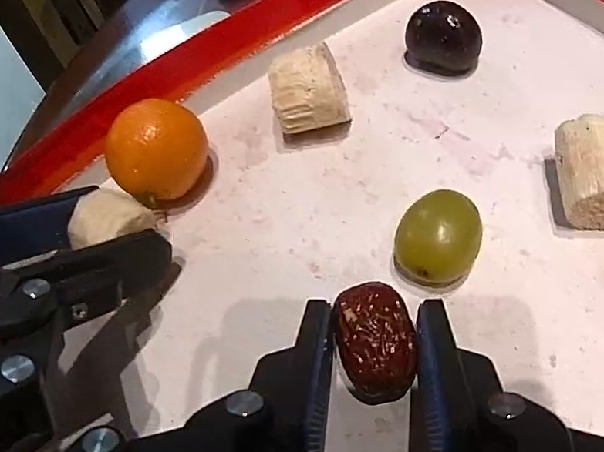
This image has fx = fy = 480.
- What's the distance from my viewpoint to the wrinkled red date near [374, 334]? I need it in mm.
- about 110 mm
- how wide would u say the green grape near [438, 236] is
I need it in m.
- about 0.02 m
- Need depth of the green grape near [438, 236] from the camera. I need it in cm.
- about 12 cm
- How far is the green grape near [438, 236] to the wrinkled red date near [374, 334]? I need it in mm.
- about 31 mm
